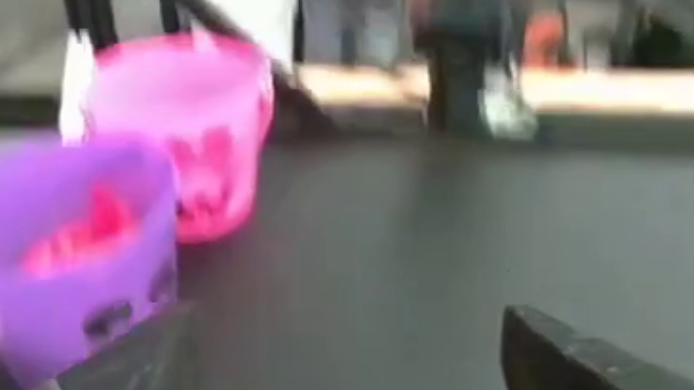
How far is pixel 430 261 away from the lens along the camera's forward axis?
474mm

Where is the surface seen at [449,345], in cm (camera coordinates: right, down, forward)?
(6.6, 9.7, 40.1)

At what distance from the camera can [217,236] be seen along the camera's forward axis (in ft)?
1.622

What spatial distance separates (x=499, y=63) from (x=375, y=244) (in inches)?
9.31

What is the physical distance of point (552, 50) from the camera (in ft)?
6.943

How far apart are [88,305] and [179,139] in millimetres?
163

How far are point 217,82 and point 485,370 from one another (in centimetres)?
31.9

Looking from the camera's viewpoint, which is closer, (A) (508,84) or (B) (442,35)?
(B) (442,35)

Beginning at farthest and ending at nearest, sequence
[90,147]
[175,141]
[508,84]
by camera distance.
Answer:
[508,84] > [175,141] > [90,147]

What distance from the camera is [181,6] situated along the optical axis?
56.4 centimetres

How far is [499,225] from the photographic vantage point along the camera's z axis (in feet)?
1.698

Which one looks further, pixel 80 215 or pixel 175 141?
pixel 175 141

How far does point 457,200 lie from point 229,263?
0.682 ft

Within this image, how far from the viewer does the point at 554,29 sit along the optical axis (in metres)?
2.101

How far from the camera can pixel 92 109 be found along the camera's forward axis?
0.438m

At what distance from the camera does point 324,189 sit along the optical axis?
559mm

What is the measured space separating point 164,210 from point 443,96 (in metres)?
0.372

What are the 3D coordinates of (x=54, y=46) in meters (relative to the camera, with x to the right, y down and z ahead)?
(-1.451, -0.733, 2.984)

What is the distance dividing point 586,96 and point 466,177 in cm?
22.8

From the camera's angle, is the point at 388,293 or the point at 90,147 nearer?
the point at 90,147

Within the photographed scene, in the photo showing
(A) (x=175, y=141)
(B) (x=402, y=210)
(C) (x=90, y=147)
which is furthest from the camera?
(B) (x=402, y=210)

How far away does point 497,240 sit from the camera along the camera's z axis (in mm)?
499

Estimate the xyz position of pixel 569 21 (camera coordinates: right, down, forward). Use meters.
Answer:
(0.738, -0.576, 2.142)
